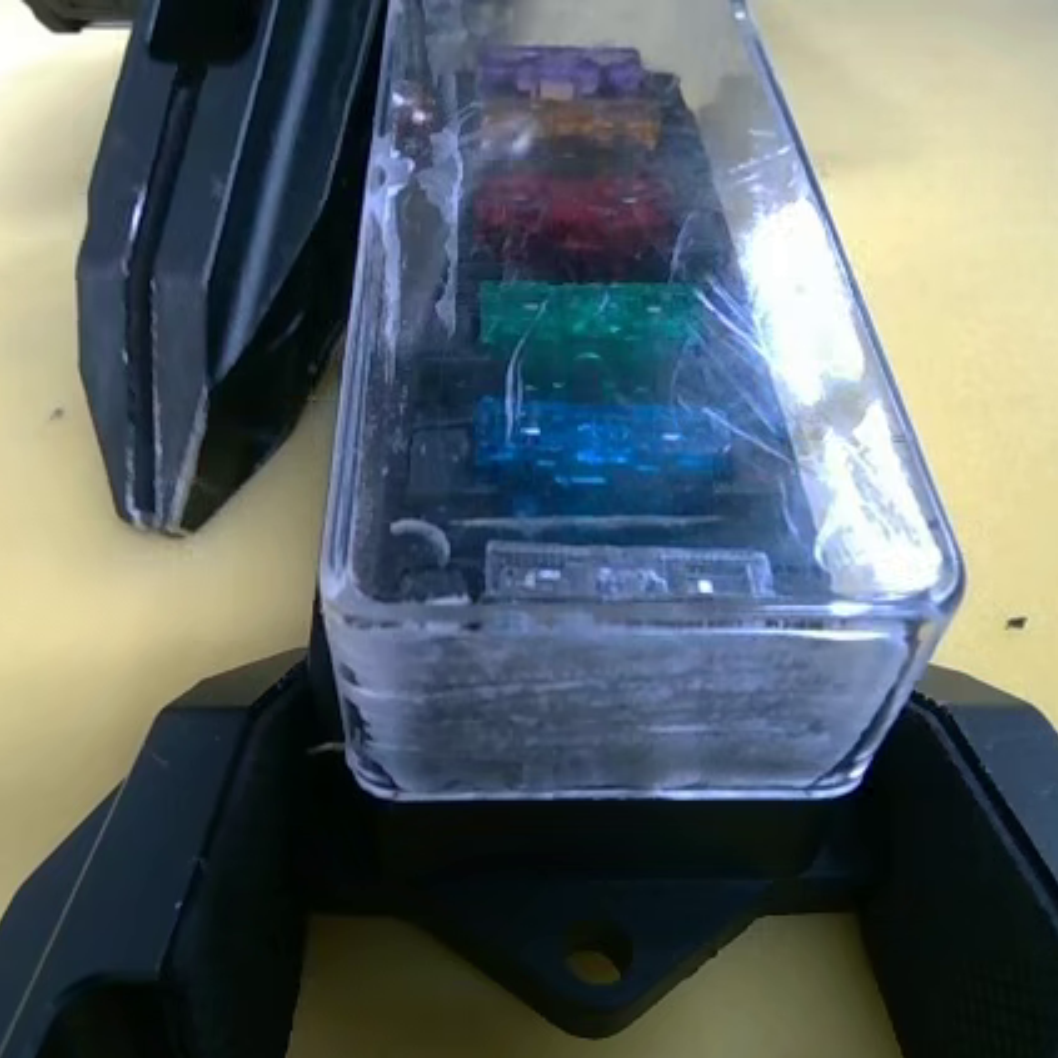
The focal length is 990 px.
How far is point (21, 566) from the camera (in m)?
0.117
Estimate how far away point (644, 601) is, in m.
0.064
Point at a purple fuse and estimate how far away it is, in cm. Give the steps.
Pixel: (554, 73)
Opposite edges: (478, 72), (644, 72)
Apparent span = 644 - 478 = 166 px
Physical span: about 1.8 cm
Depth = focal length * physical span / apparent span = 990 * 1.8 / 166 = 10.7 cm
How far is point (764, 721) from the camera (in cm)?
6.9
